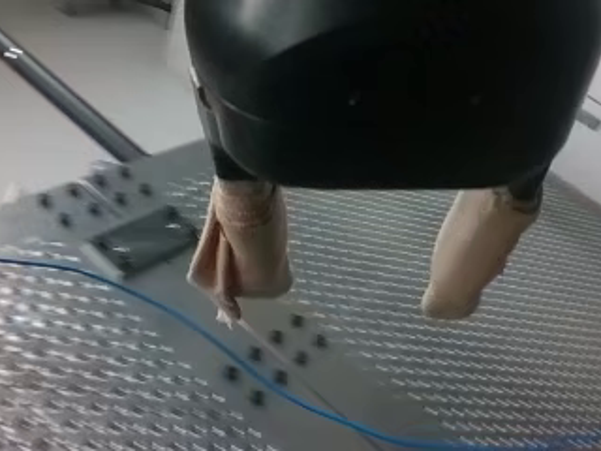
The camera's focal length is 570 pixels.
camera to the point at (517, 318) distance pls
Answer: Its depth is about 654mm.
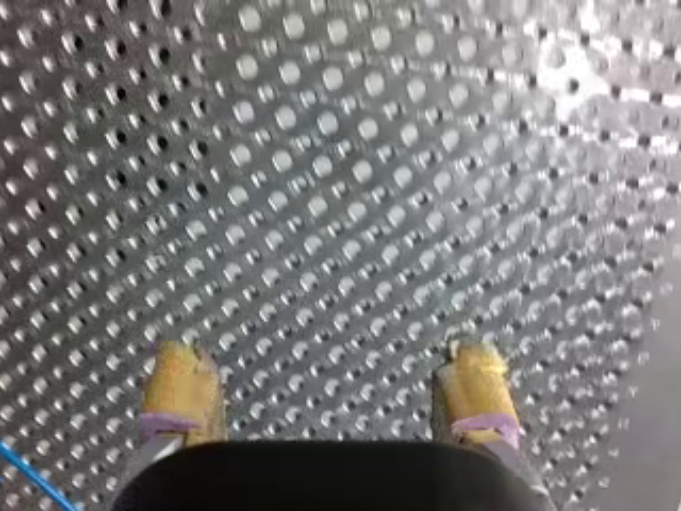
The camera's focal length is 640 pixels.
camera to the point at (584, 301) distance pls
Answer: Its depth is about 337mm.
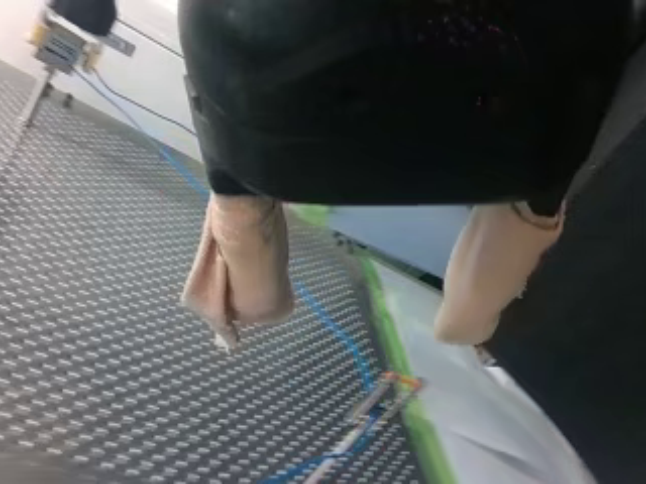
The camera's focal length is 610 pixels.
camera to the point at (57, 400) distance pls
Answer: Its depth is about 479mm.
